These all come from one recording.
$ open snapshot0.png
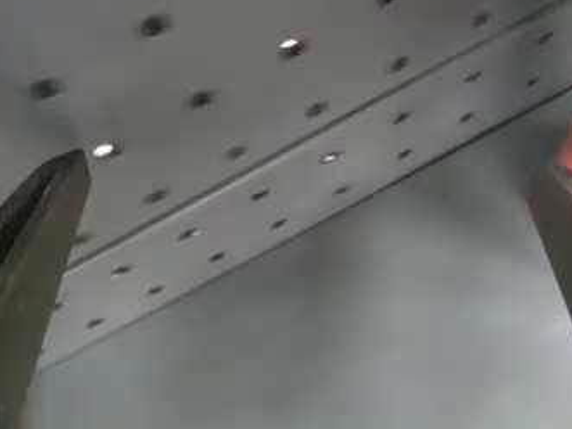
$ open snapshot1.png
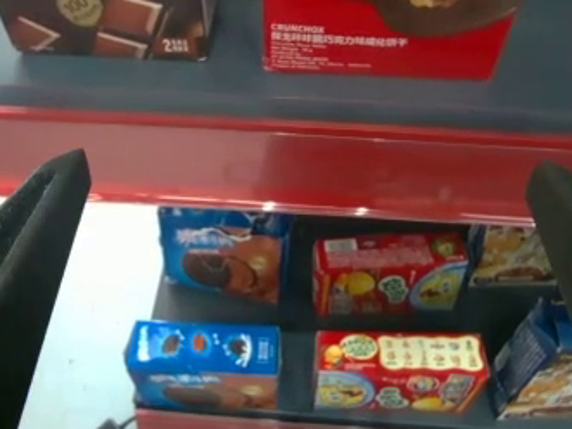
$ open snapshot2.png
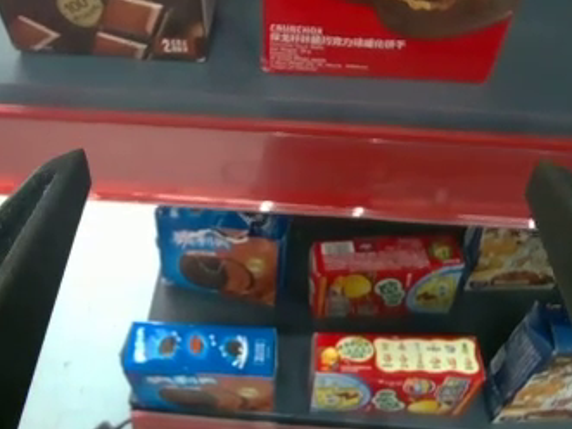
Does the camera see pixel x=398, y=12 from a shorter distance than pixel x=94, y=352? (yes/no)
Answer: yes
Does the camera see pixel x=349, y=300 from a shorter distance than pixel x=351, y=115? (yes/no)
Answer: no
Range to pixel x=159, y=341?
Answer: approximately 0.521 meters
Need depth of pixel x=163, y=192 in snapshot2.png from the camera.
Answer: approximately 0.252 meters
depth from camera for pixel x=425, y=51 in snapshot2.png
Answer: approximately 0.238 meters
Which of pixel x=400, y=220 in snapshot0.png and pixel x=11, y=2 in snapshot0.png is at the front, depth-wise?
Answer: pixel x=11, y=2 in snapshot0.png
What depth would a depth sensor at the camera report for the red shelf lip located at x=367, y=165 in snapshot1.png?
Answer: approximately 0.241 meters
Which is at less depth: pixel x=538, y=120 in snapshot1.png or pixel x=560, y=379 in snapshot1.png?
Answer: pixel x=538, y=120 in snapshot1.png
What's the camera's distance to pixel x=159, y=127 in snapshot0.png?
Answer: approximately 0.133 meters
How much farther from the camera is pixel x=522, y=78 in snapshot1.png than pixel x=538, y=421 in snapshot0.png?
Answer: 0.076 meters
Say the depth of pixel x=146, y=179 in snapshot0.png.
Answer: approximately 0.146 meters
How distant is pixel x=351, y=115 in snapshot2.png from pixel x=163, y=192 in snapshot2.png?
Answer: approximately 0.090 meters
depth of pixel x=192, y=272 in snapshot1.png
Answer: approximately 0.644 meters
